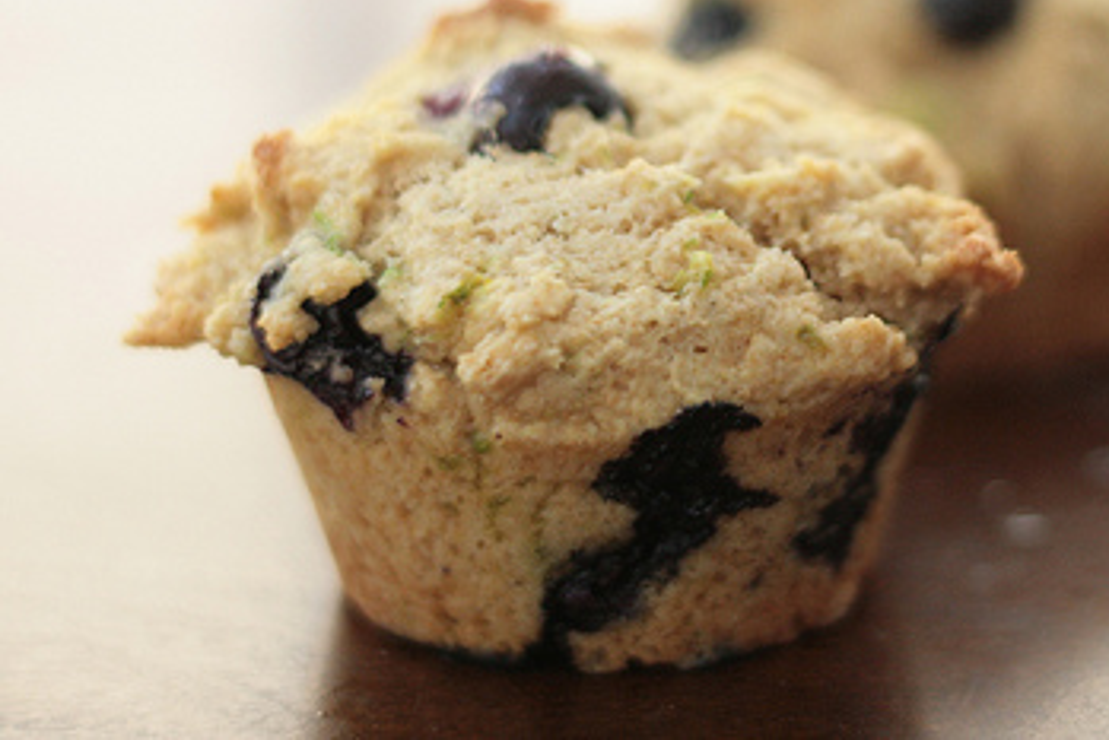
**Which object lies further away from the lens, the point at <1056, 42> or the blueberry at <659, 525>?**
the point at <1056, 42>

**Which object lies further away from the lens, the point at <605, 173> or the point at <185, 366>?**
the point at <185, 366>

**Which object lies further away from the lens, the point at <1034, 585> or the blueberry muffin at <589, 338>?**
the point at <1034, 585>

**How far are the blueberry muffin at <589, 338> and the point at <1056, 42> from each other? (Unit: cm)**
11.3 cm

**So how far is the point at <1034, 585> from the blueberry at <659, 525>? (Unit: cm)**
4.9 cm

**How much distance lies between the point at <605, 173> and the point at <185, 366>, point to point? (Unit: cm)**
9.7 cm

